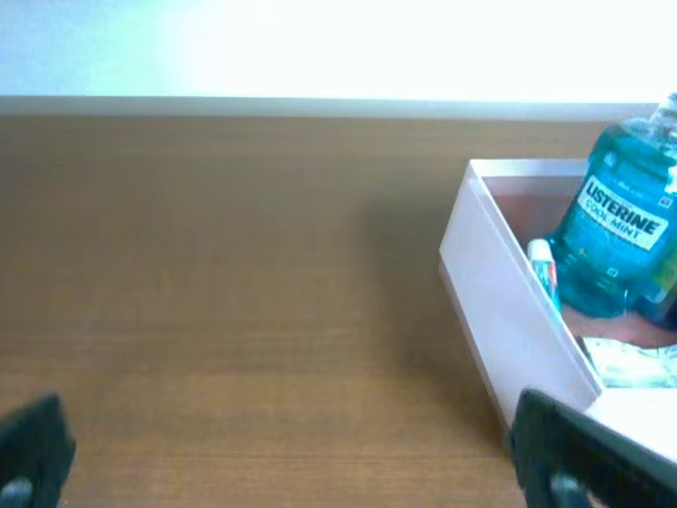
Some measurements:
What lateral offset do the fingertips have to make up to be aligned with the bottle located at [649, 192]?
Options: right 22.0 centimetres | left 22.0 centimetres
right 22.0 centimetres
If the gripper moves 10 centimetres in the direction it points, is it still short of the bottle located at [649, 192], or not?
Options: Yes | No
Yes
